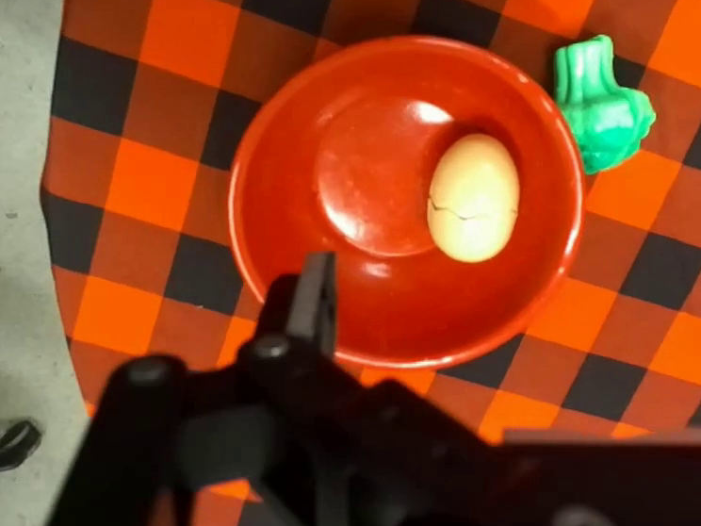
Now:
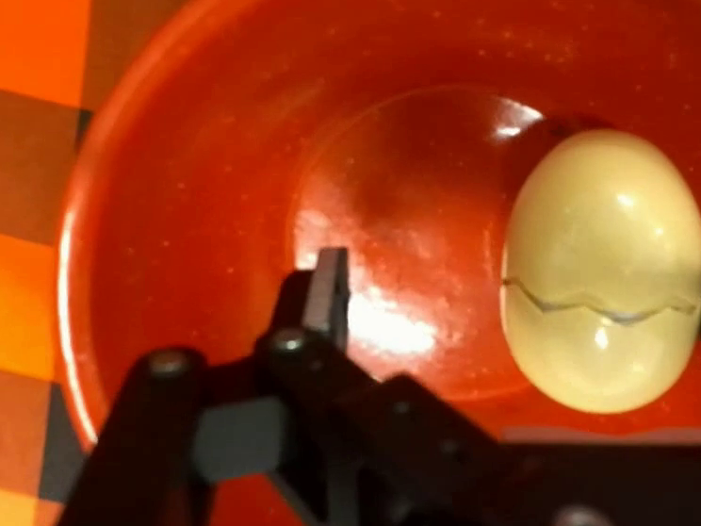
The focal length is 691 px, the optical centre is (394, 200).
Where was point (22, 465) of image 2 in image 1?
[156, 278]
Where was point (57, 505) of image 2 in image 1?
[172, 301]
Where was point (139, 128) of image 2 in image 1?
[284, 116]
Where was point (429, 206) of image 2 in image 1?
[395, 156]
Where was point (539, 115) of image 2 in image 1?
[454, 117]
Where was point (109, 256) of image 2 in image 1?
[256, 169]
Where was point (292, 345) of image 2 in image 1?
on the gripper
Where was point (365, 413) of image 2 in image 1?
on the gripper
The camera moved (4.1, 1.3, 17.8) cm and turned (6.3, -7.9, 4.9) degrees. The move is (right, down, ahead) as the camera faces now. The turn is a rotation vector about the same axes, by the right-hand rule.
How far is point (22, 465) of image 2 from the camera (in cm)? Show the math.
Same point in image 1: (156, 278)
Lens distortion: small
Without the rotation = (156, 278) rotated by (-6.3, 7.9, -4.9) degrees = (265, 368)
Disparity in x = 265 - 22 = 243 px
Pixels from centre = 265 - 394 = -129 px
Depth = (focal length * move right - pixels from centre * move ahead) / disparity = (691 * 4.1 - (-129) * 17.8) / 243 = (2833.1 - (-2296.2)) / 243 = 5129.3 / 243 = 21.1 cm
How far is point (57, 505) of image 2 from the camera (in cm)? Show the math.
Same point in image 1: (172, 301)
Lens distortion: small
Without the rotation = (172, 301) rotated by (-6.3, 7.9, -4.9) degrees = (282, 390)
Disparity in x = 282 - 57 = 225 px
Pixels from centre = 282 - 394 = -112 px
Depth = (focal length * move right - pixels from centre * move ahead) / disparity = (691 * 4.1 - (-112) * 17.8) / 225 = (2833.1 - (-1993.6)) / 225 = 4826.7 / 225 = 21.5 cm
